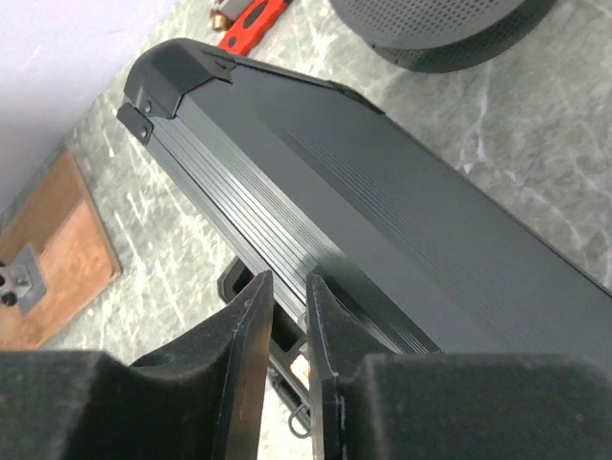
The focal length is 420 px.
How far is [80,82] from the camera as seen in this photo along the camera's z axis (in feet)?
1.94

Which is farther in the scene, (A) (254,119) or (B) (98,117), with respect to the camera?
(B) (98,117)

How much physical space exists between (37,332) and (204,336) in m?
0.79

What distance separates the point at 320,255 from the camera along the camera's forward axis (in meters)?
0.15

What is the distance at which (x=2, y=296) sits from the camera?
2.224 ft

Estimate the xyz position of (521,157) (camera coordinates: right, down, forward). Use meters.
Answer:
(0.182, -0.061, 0.352)

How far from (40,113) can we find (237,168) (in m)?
0.60

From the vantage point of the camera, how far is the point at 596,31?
1.056 feet

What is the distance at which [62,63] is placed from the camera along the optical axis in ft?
1.80

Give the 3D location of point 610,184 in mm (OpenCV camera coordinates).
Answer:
(237, -35, 321)

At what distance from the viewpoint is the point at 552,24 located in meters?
0.34

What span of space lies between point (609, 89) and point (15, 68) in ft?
2.12

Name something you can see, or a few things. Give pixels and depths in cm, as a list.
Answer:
- black round spool (438, 22): 31.6 cm

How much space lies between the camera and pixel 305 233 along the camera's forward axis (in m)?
0.16

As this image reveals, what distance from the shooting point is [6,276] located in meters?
0.68

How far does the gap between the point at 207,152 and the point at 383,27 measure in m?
0.24

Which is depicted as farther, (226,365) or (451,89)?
(451,89)

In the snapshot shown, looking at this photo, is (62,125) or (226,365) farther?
(62,125)
